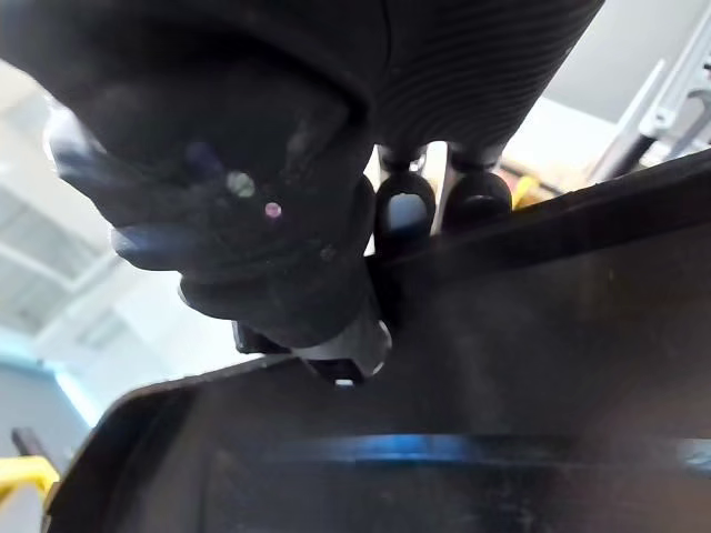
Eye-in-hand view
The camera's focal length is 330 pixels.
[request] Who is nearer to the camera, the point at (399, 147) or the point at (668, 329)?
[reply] The point at (399, 147).
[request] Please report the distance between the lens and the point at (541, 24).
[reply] Around 2.5 inches.
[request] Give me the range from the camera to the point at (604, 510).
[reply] Around 4.4 inches.
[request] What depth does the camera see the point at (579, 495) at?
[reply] Around 4.6 inches.
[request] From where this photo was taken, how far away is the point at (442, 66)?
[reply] Around 2.8 inches.
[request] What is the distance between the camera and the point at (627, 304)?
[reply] Around 4.9 inches.
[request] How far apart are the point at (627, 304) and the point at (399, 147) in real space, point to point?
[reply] Around 4.0 inches.
